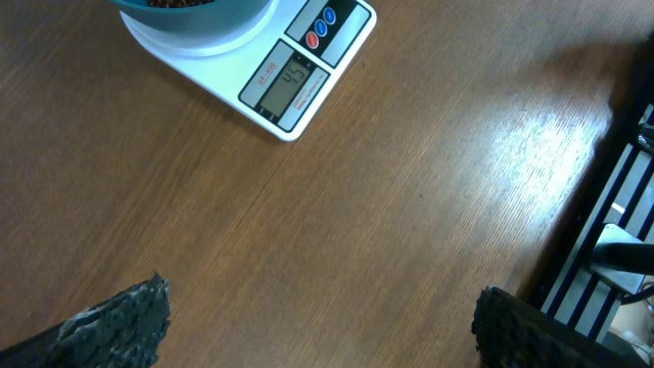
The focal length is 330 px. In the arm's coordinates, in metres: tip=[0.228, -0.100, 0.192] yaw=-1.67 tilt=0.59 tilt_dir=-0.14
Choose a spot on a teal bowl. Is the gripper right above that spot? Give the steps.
Teal bowl: pixel (217, 16)
Going straight down, the gripper lands at: (319, 253)
Error right in the image ~ -0.076 m
Error up in the image ~ 0.171 m
Image right, in the arm's axes = (cos(yaw), sin(yaw)) = (cos(-1.67), sin(-1.67)) = (-0.099, -0.995)
Image up, in the arm's axes = (-sin(yaw), cos(yaw)) = (0.995, -0.099)
Move = error right * image right + error up * image up = -0.076 * (-0.099, -0.995) + 0.171 * (0.995, -0.099) = (0.178, 0.059) m
Target = tip + move = (0.228, -0.100) + (0.178, 0.059) = (0.406, -0.041) m
Distance to move = sqrt(0.178**2 + 0.059**2) = 0.188 m
Lined up (within 0.02 m)? 0.188 >= 0.02, so no
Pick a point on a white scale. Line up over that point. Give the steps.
White scale: pixel (271, 66)
Going straight down, the gripper lands at: (319, 253)
Error right in the image ~ -0.045 m
Error up in the image ~ 0.164 m
Image right, in the arm's axes = (cos(yaw), sin(yaw)) = (cos(-1.67), sin(-1.67)) = (-0.099, -0.995)
Image up, in the arm's axes = (-sin(yaw), cos(yaw)) = (0.995, -0.099)
Move = error right * image right + error up * image up = -0.045 * (-0.099, -0.995) + 0.164 * (0.995, -0.099) = (0.168, 0.029) m
Target = tip + move = (0.228, -0.100) + (0.168, 0.029) = (0.396, -0.071) m
Distance to move = sqrt(0.168**2 + 0.029**2) = 0.170 m
Lined up before moving (within 0.02 m)? 0.170 >= 0.02, so no
